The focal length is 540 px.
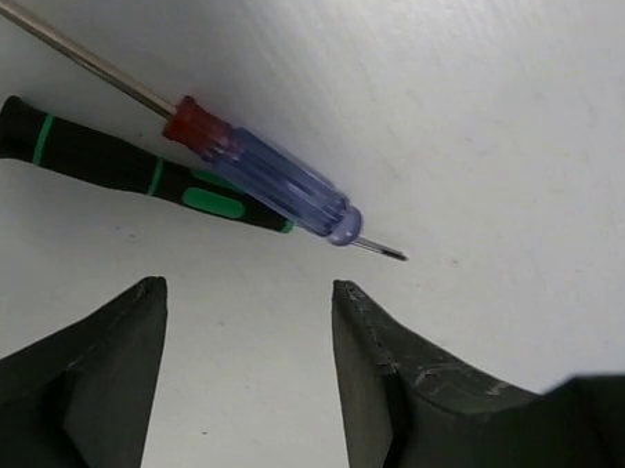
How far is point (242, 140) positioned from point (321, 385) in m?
0.137

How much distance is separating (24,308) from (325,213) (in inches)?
5.12

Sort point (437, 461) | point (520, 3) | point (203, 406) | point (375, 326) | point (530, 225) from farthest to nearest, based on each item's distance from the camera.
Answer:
point (203, 406) > point (530, 225) > point (520, 3) > point (375, 326) > point (437, 461)

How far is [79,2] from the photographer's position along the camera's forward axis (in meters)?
0.146

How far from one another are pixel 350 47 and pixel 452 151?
52 millimetres

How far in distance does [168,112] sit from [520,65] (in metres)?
0.111

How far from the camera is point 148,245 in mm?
199

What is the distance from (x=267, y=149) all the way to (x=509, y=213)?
0.096 m

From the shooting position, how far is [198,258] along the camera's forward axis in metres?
0.205

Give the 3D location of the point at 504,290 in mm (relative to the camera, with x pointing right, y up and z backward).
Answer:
(79, -24, -233)

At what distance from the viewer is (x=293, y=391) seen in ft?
0.852

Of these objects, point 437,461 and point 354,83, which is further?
point 354,83

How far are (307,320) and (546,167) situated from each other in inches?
4.30

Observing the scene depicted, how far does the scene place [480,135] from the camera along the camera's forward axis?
0.613ft

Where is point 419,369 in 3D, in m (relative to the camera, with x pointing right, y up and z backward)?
(0.016, -0.021, -0.086)

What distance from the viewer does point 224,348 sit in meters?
0.237

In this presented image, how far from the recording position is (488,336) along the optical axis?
0.250m

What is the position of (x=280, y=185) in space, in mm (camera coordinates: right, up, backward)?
(-11, 16, -177)

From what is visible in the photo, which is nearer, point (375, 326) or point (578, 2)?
point (375, 326)

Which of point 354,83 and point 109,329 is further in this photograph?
point 354,83

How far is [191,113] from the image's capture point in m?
0.166

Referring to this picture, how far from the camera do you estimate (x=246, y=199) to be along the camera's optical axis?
0.181m

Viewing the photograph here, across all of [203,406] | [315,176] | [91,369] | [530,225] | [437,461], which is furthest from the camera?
[203,406]
